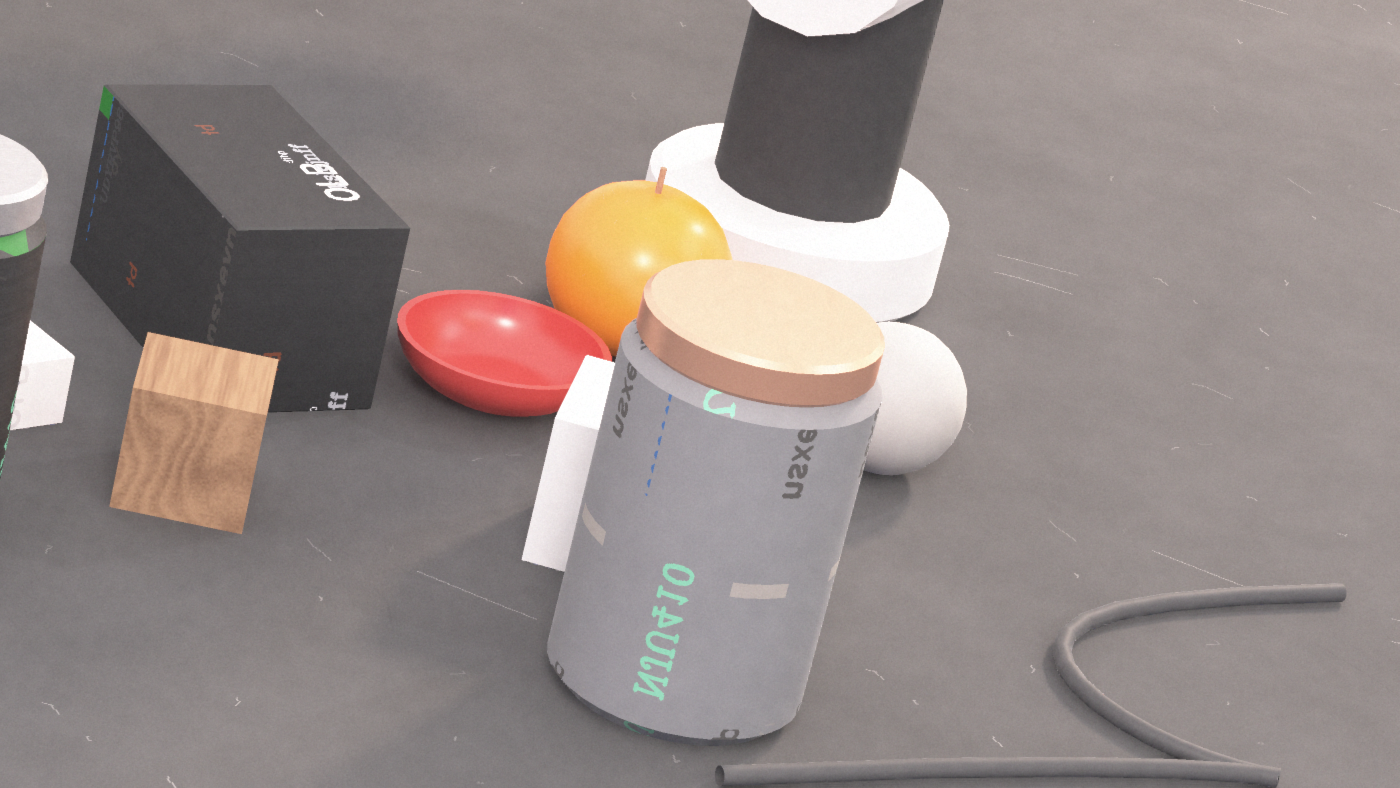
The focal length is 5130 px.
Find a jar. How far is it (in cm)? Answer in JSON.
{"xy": [717, 502], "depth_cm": 163.0}
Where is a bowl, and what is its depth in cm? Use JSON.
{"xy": [495, 350], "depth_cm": 190.4}
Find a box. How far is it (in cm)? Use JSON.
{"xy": [240, 236], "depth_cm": 178.3}
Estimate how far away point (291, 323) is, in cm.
181.1
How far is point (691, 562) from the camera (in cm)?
163.9
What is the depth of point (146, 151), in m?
1.842
